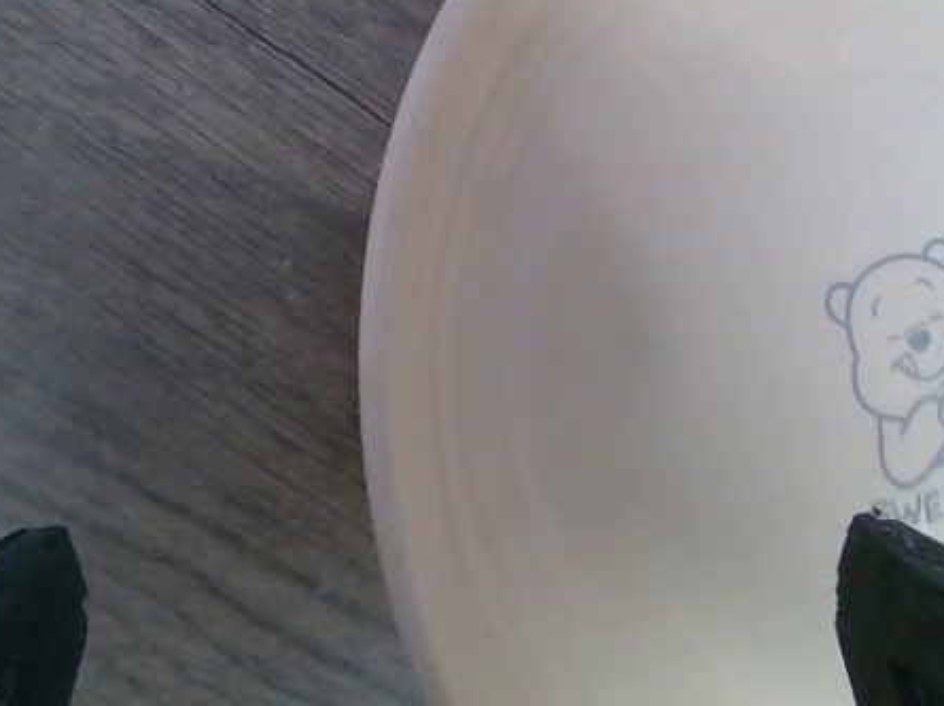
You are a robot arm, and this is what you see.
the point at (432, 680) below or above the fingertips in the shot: below
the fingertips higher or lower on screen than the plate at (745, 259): lower
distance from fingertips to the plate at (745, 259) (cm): 7.3
